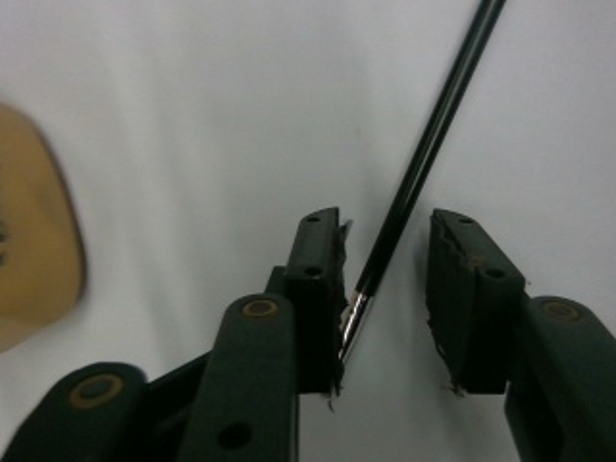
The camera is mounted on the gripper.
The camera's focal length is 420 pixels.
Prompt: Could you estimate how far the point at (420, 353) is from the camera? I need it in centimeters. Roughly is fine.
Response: About 12 cm.

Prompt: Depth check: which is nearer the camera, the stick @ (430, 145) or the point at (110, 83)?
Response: The stick @ (430, 145).

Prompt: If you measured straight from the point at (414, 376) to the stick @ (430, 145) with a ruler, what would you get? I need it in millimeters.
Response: About 66 mm.

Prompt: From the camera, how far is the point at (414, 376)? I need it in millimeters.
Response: About 119 mm.

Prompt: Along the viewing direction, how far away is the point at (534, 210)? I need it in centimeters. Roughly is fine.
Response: About 10 cm.

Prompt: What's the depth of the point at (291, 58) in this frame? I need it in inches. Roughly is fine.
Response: About 5 in.

